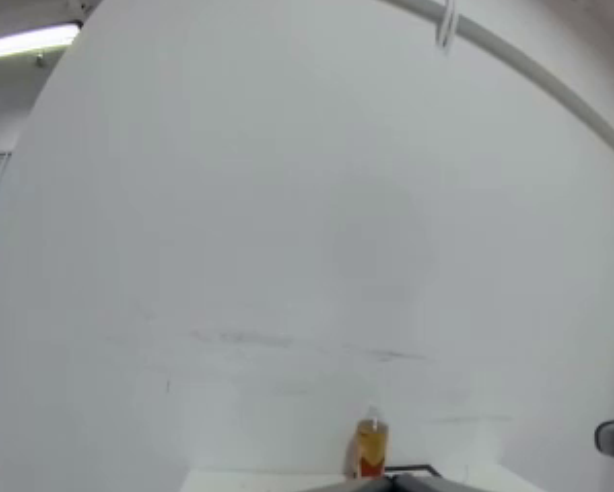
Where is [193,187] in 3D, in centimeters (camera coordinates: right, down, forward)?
(-23.5, -12.6, 63.5)

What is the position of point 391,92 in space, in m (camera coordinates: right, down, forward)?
(0.202, -0.418, 0.762)

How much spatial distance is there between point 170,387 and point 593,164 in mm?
1583

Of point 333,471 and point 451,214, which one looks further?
point 451,214

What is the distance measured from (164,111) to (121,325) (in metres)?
0.466

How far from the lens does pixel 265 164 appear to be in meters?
0.664

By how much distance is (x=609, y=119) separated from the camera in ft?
2.900

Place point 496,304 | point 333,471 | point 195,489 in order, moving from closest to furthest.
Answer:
point 195,489 → point 333,471 → point 496,304

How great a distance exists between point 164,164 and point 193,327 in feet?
1.139

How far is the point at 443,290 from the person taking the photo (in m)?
0.641

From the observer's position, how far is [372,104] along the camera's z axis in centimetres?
74.2

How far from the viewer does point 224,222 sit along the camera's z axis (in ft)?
2.043

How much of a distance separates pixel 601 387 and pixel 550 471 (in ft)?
1.281

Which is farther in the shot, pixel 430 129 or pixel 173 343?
pixel 430 129

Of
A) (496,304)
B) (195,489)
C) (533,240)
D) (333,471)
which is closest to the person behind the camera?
(195,489)

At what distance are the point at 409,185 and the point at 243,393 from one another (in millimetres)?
597

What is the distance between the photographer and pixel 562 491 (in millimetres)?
515

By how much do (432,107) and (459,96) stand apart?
0.418 ft

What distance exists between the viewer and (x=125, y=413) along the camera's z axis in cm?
50.4

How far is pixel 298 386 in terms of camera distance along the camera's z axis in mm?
553

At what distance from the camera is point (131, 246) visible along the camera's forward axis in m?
0.592

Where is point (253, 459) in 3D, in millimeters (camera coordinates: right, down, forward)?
(-133, 422, 501)
